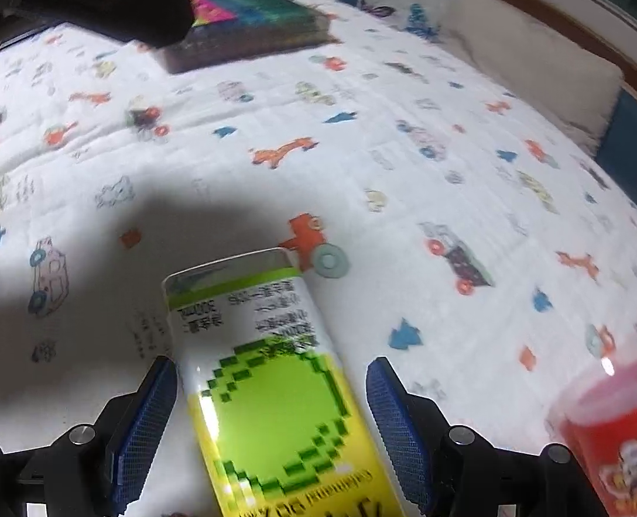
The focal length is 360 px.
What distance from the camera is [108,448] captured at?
65 mm

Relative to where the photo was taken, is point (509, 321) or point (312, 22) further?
point (312, 22)

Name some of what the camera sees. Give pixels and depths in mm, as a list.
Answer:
- yellow-green label (286, 420): 99 mm

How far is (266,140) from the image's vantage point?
0.819ft

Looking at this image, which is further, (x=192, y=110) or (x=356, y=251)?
(x=192, y=110)

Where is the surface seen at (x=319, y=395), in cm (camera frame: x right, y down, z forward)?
(0.1, 4.2, 10.6)

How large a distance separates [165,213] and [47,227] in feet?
0.266

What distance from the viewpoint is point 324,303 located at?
17.6 centimetres

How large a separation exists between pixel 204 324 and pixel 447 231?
16.5 centimetres

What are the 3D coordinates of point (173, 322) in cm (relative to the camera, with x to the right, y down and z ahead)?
(-4.9, 2.2, 11.4)

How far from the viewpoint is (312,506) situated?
0.278 feet

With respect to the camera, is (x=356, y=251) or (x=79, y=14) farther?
(x=356, y=251)

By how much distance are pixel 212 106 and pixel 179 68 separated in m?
0.090

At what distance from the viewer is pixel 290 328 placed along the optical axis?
0.385 feet

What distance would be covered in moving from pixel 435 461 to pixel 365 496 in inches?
1.20

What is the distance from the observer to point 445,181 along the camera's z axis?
0.823ft

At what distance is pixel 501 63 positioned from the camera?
826mm

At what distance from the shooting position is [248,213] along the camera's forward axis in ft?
0.669
